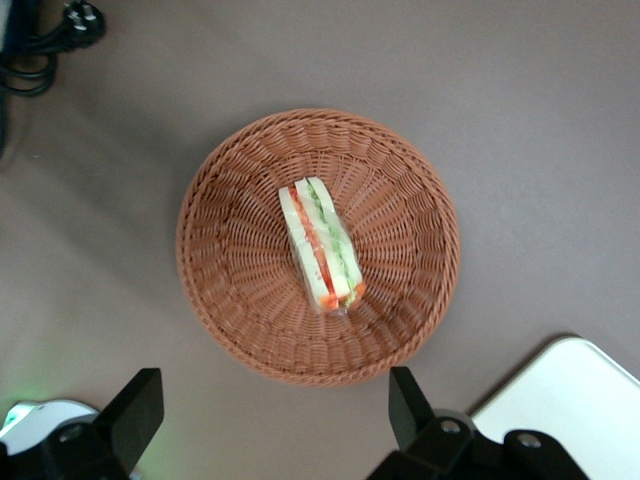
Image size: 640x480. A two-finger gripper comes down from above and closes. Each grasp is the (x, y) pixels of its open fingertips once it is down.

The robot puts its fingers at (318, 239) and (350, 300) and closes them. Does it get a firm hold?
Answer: No

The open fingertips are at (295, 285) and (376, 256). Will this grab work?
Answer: Yes

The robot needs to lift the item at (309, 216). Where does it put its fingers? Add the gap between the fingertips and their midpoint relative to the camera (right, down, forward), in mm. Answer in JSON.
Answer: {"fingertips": [[292, 268], [373, 263]], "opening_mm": 73, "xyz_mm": [9, 19, 348]}

